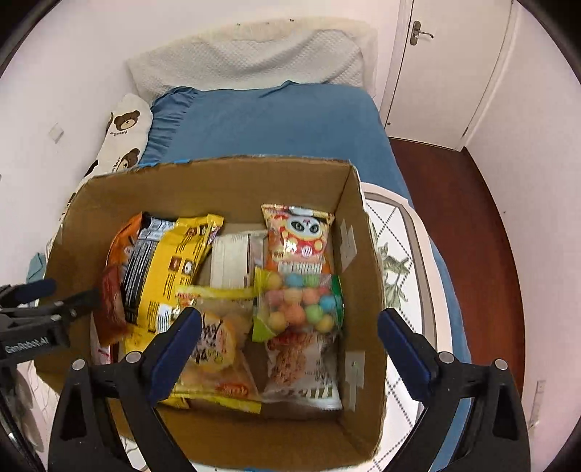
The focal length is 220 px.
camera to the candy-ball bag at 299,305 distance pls Roughly 0.196 meters from the viewpoint.
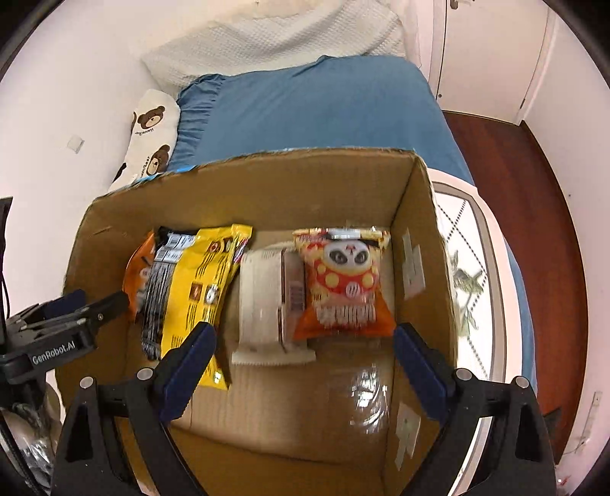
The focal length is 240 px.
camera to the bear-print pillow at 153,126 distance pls Roughly 0.840 meters from the viewpoint.
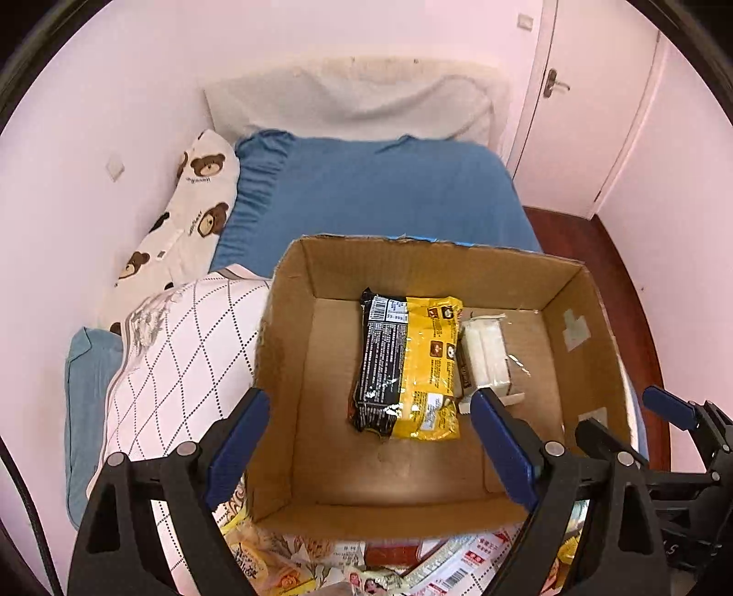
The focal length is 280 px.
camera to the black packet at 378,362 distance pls Roughly 0.265 meters from the viewpoint.
